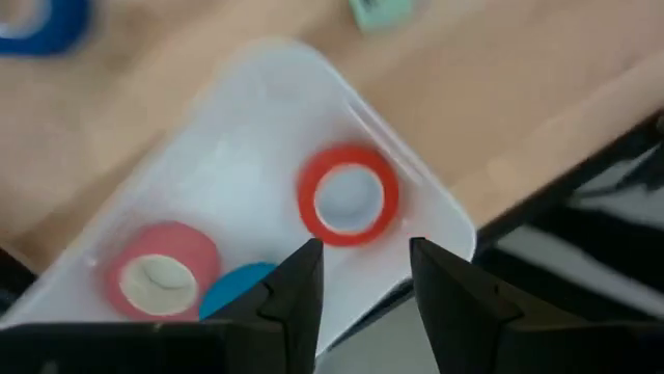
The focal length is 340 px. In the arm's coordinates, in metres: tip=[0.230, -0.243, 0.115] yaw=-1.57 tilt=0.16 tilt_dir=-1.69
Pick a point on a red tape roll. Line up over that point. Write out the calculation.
Red tape roll: at (347, 156)
Spot straight below the gripper: (323, 156)
Error right in the picture ≈ 0.015 m
Error up in the picture ≈ 0.000 m
Picture right, in the arm's axes = (cos(yaw), sin(yaw)) = (cos(-1.57), sin(-1.57)) = (0.001, -1.000)
Picture up, in the arm's axes = (-sin(yaw), cos(yaw)) = (1.000, 0.001)
Move = error right × picture right + error up × picture up = 0.015 × (0.001, -1.000) + 0.000 × (1.000, 0.001) = (0.000, -0.015) m
Goal = tip + move = (0.230, -0.243) + (0.000, -0.015) = (0.230, -0.258) m
Length of the move = √(0.000² + (-0.015)²) = 0.015 m
Lined up before the move (within 0.02 m)? 0.015 < 0.02, so yes
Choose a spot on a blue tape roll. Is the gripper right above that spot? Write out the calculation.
Blue tape roll: at (241, 279)
Spot straight below the gripper: (323, 156)
Error right in the picture ≈ -0.056 m
Error up in the picture ≈ -0.072 m
Picture right, in the arm's axes = (cos(yaw), sin(yaw)) = (cos(-1.57), sin(-1.57)) = (0.001, -1.000)
Picture up, in the arm's axes = (-sin(yaw), cos(yaw)) = (1.000, 0.001)
Move = error right × picture right + error up × picture up = -0.056 × (0.001, -1.000) + (-0.072) × (1.000, 0.001) = (-0.072, 0.056) m
Goal = tip + move = (0.230, -0.243) + (-0.072, 0.056) = (0.158, -0.187) m
Length of the move = √((-0.072)² + 0.056²) = 0.091 m
Lined up (within 0.02 m)? 0.091 ≥ 0.02, so no
